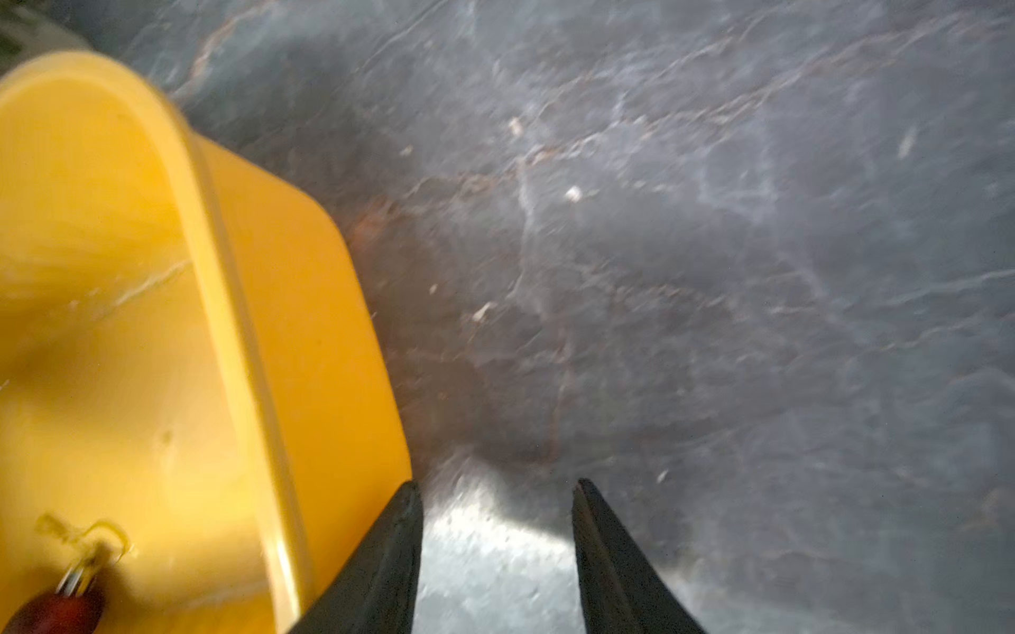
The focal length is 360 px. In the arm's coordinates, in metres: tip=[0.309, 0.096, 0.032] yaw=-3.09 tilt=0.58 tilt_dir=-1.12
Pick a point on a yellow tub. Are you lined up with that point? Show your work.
Yellow tub: at (199, 415)
Where the gripper would land: (520, 475)
Offset right in the picture ≈ -0.137 m
Offset up in the picture ≈ 0.011 m
Picture right, in the arm's axes = (cos(yaw), sin(yaw)) = (cos(-3.09), sin(-3.09)) = (-0.999, -0.052)
Picture up, in the arm's axes = (-sin(yaw), cos(yaw)) = (0.052, -0.999)
Move = offset right * picture right + offset up * picture up = -0.137 * (-0.999, -0.052) + 0.011 * (0.052, -0.999) = (0.137, -0.004) m
Goal = tip + move = (0.309, 0.096) + (0.137, -0.004) = (0.446, 0.092) m
Length of the move = sqrt(0.137^2 + (-0.004)^2) = 0.137 m
Lined up (within 0.02 m)? 0.137 >= 0.02, so no
